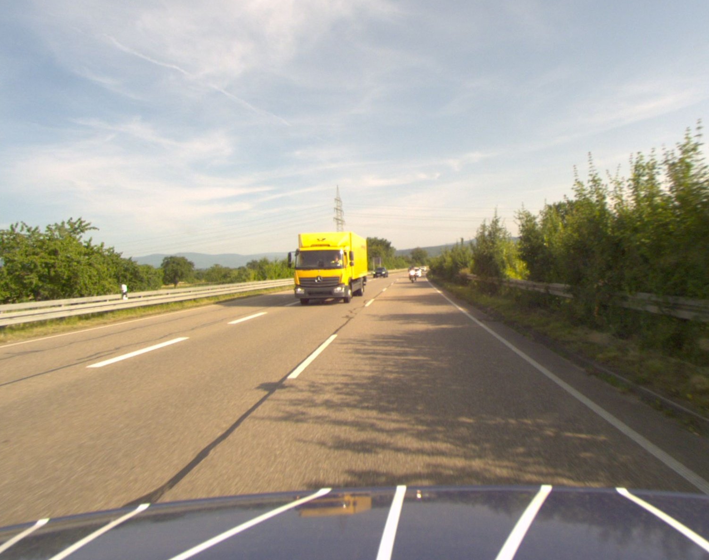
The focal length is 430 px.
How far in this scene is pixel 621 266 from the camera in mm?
6747

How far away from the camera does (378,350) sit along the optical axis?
871 centimetres

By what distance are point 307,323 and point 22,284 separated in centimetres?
2475

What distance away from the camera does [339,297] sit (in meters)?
18.8

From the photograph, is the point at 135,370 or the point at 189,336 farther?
the point at 189,336

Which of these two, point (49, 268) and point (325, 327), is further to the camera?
point (49, 268)

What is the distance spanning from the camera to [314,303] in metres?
21.9

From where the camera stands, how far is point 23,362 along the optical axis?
967 cm

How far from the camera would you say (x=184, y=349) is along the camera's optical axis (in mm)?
10255

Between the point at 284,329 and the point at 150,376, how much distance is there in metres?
5.10

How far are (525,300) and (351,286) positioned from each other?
950cm

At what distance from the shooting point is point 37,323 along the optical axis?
13.1m

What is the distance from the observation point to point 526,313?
12100 millimetres

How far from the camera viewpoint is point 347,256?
65.3 feet

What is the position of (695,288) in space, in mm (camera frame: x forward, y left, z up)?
(5002, -4374, -108)

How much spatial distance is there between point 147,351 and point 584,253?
9621 mm

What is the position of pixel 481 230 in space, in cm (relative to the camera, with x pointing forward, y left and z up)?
(1820, -568, 215)

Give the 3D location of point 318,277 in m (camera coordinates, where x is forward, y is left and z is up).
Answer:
(18.83, 1.39, 0.10)

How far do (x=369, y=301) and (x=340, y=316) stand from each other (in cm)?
585

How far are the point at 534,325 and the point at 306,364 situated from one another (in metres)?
5.35

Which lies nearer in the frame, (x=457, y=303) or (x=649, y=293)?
(x=649, y=293)

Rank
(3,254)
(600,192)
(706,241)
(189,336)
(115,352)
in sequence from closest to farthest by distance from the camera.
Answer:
(706,241) → (600,192) → (115,352) → (189,336) → (3,254)

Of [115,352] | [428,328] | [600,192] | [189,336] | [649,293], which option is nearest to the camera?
[649,293]
